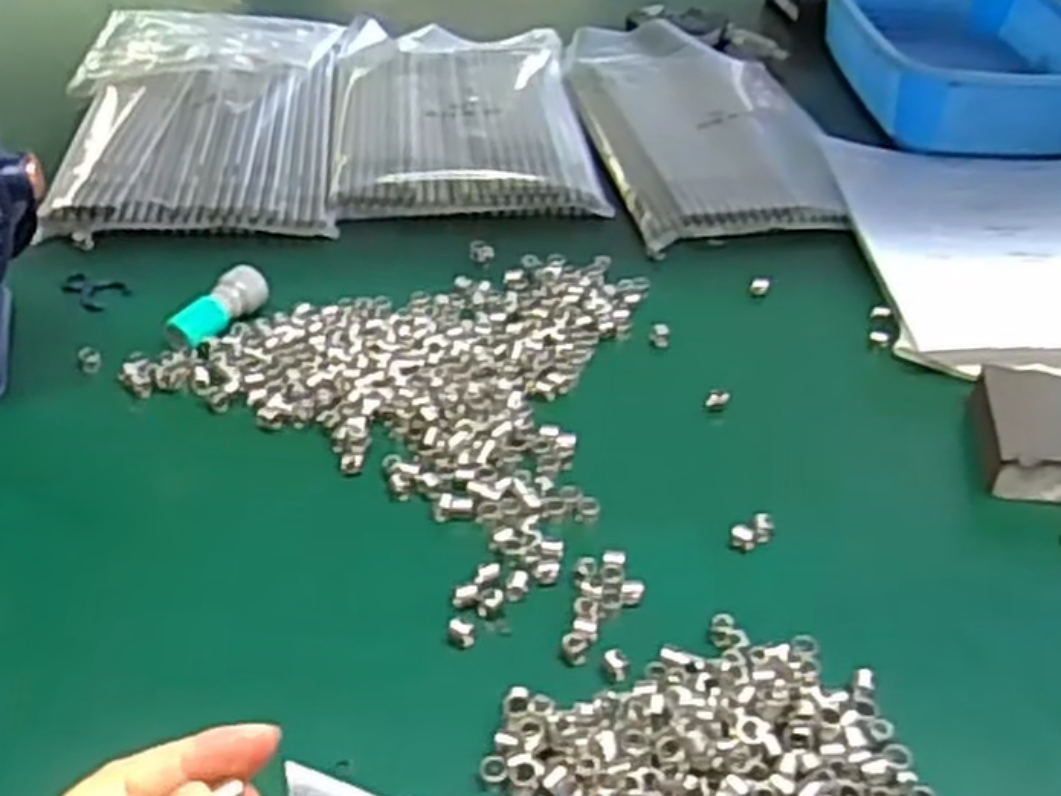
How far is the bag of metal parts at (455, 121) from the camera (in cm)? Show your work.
Edge pixels: (332, 209), (614, 209)
Real size ~ 21.6 cm
Size in pixels = 614 - 332 = 282 px
Focal length ~ 1110 px
Depth = focal length * real size / size in pixels = 1110 * 21.6 / 282 = 85.0 cm
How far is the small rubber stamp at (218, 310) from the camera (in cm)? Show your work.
Edge pixels: (178, 344), (262, 273)
Real size ~ 6.1 cm
Size in pixels = sqrt((262 - 178)**2 + (344 - 273)**2) = 110 px
Depth = focal length * real size / size in pixels = 1110 * 6.1 / 110 = 61.6 cm
